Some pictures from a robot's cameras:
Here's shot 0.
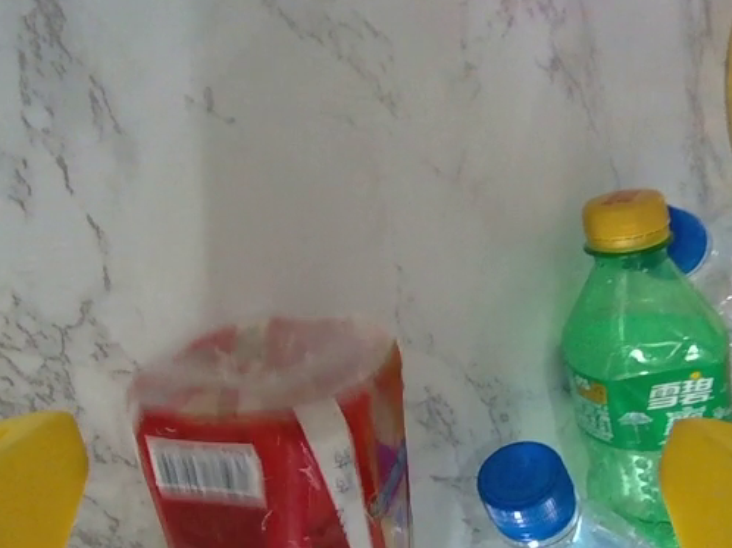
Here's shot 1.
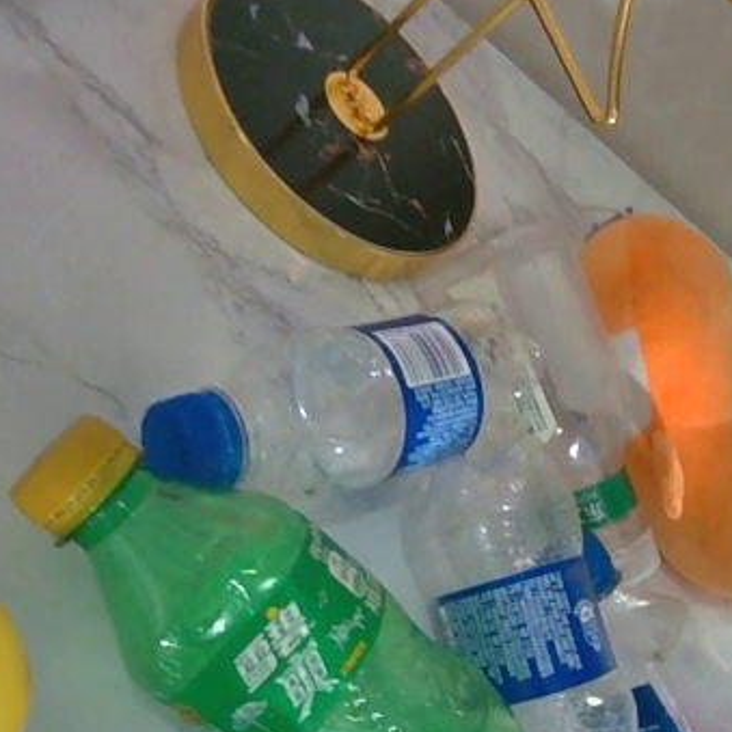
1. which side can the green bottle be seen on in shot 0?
right
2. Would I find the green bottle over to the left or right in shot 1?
left
